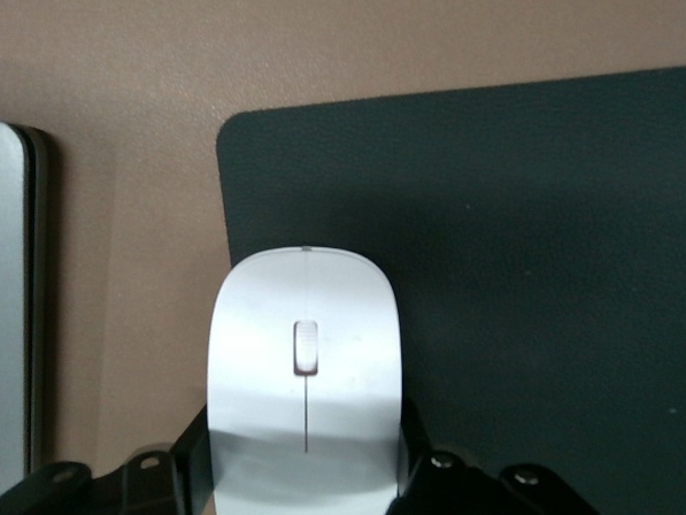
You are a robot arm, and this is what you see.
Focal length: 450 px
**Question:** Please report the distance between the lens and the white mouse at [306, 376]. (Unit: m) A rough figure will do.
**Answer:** 0.13 meters.

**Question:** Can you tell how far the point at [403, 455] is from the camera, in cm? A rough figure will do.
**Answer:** 13 centimeters.

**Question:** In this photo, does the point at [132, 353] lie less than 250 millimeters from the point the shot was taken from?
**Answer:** Yes.

